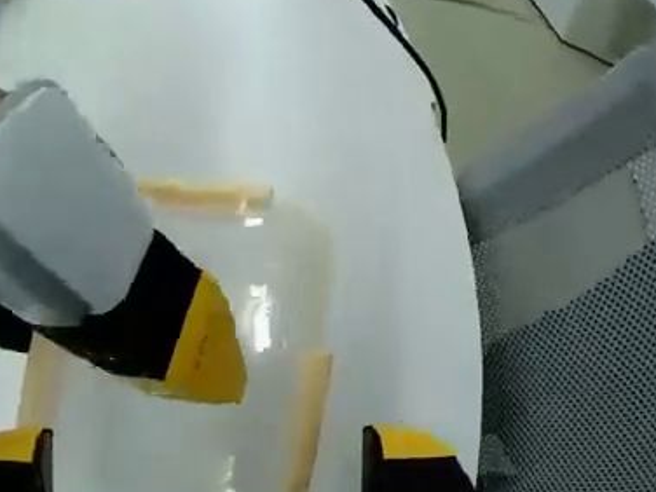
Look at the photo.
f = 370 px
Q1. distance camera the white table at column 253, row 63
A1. The white table at column 253, row 63 sits about 0.272 m away.

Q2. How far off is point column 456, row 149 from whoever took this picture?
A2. I'd say 1.309 m.

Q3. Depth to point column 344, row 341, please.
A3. The depth is 0.204 m.

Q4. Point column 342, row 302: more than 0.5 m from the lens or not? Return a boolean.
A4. false

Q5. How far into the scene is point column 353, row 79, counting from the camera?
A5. About 0.279 m from the camera.

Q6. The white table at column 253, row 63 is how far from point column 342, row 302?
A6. About 0.201 m apart.

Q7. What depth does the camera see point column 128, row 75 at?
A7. 0.255 m.

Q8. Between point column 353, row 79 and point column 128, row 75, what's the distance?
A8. roughly 0.188 m

